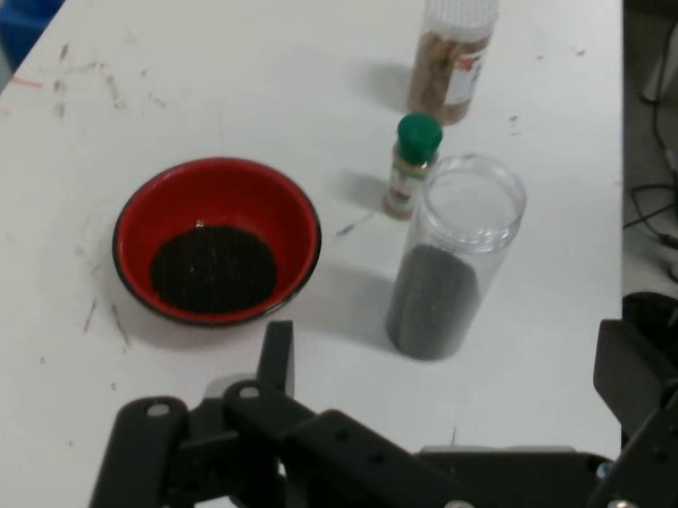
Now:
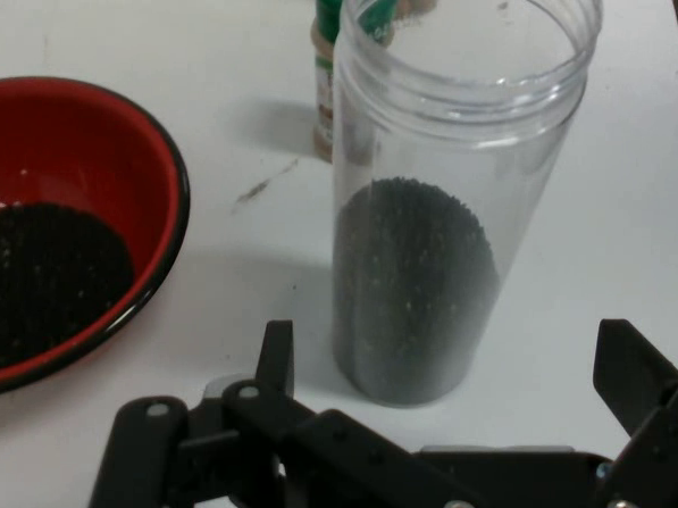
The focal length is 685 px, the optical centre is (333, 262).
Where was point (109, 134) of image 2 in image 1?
[275, 195]
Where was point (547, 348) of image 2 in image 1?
[505, 339]
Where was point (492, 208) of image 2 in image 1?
[475, 271]
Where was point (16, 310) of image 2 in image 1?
[220, 287]
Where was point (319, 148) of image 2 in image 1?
[385, 207]
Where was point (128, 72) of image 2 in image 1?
[272, 145]
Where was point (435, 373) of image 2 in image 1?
[442, 344]
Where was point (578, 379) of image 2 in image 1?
[519, 357]
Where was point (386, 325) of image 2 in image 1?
[421, 316]
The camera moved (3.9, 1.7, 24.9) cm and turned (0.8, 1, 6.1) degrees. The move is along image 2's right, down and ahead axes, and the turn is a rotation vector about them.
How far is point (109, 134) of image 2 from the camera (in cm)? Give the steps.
In image 1: (275, 195)
Lens distortion: small
Corrected for the turn = (275, 195) rotated by (-0.8, -1, -6.1) degrees = (257, 212)
Parallax in x = 257 - 109 = 148 px
Pixels from centre = 257 - 333 = -76 px
Depth = (focal length × move right - pixels from centre × move ahead) / parallax = (685 × 3.9 - (-76) × 24.9) / 148 = (2671.5 - (-1892.4)) / 148 = 4563.9 / 148 = 30.8 cm
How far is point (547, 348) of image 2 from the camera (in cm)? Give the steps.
In image 1: (505, 339)
Lens distortion: small
Corrected for the turn = (505, 339) rotated by (-0.8, -1, -6.1) degrees = (500, 330)
Parallax in x = 500 - 547 = -47 px
Pixels from centre = 500 - 333 = 167 px
Depth = (focal length × move right - pixels from centre × move ahead) / parallax = (685 × 3.9 - 167 × 24.9) / (-47) = (2671.5 - 4158.3) / (-47) = -1486.8 / (-47) = 31.6 cm
